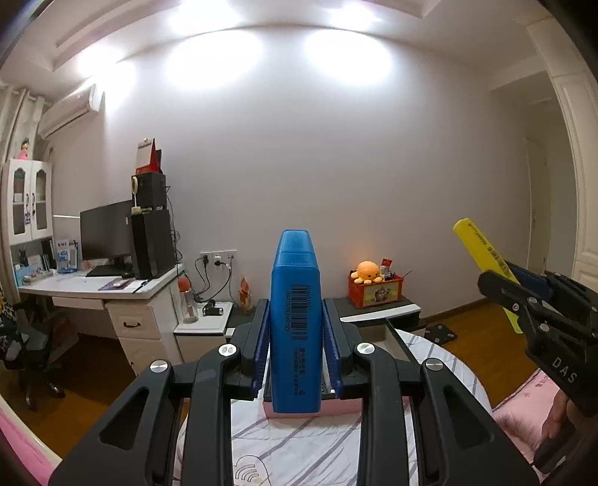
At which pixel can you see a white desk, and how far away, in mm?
[112, 295], 843 mm

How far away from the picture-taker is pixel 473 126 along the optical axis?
1449 millimetres

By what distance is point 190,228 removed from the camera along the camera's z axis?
1.36 m

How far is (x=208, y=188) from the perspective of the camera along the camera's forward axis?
133.7 cm

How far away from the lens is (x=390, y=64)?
50.96 inches

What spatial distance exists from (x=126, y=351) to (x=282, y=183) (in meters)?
1.35

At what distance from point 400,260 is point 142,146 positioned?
1.87 metres

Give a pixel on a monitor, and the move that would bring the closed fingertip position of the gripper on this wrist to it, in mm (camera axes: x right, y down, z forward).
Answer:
(107,234), offset (-1206, -110, 1009)

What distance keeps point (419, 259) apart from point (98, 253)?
232.7cm

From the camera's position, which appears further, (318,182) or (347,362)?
(318,182)

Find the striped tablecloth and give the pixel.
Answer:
[299,449]

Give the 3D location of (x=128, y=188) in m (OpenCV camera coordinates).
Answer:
(-1.135, -0.398, 1.266)

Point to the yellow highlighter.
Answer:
(482, 251)

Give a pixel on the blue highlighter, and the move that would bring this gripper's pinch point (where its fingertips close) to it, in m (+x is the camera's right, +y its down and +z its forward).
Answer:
[296,322], offset (0.002, -0.001, -0.031)

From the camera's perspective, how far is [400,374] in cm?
6.4

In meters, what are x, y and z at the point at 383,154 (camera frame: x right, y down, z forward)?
(0.627, -0.627, 1.419)

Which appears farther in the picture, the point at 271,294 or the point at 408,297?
the point at 408,297

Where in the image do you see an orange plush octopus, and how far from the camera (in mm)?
(368,271), 1324 mm

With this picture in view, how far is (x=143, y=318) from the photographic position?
0.88m

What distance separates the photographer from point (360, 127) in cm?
137.1

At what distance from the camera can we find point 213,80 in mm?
1209

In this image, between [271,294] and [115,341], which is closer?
[271,294]

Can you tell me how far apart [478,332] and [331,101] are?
2105 mm
